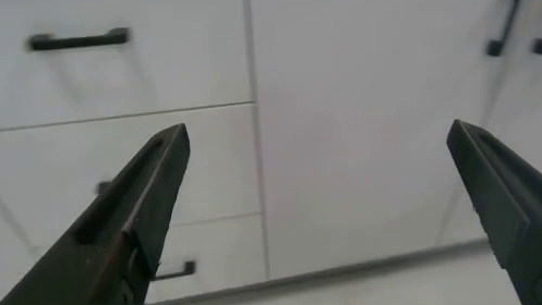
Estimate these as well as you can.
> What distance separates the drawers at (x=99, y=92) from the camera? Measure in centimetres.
45.1 centimetres
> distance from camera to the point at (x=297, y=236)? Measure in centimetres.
68.2 centimetres
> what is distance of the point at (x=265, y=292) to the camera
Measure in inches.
33.3 inches
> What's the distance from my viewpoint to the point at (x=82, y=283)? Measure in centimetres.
6.8 centimetres
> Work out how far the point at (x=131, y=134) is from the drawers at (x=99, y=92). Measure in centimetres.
6.9 centimetres
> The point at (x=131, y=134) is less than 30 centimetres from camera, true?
No
